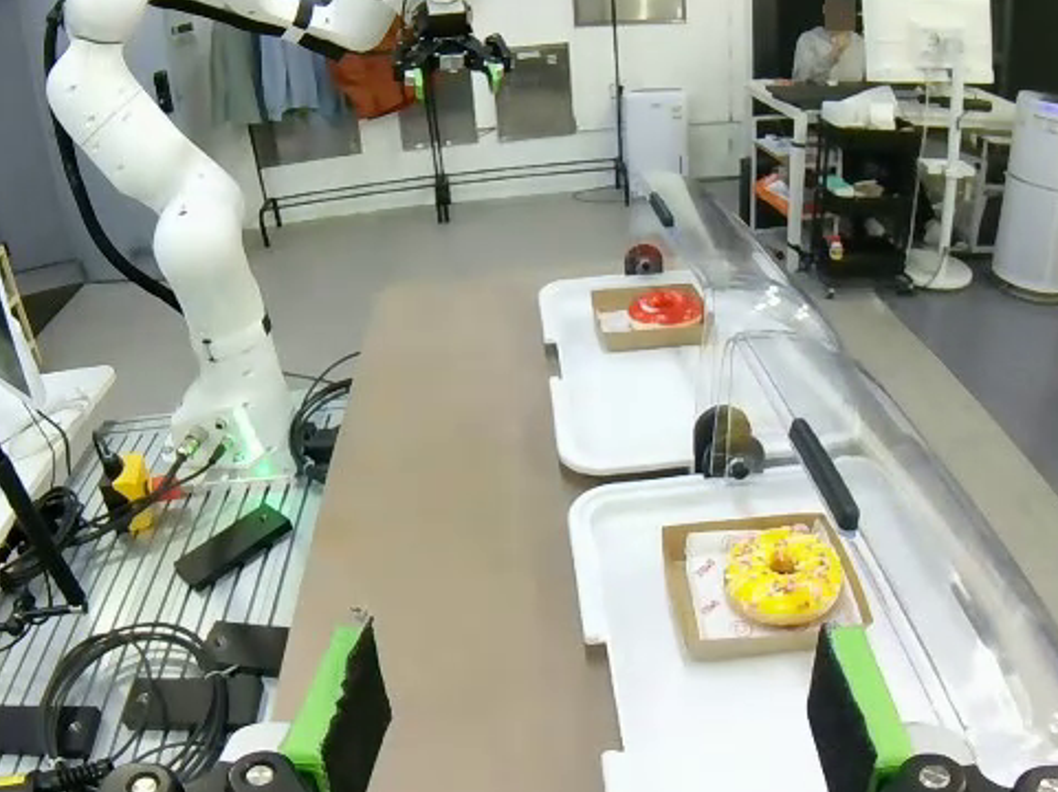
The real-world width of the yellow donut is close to 94mm.
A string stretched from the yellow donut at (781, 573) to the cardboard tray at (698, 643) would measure 100mm.
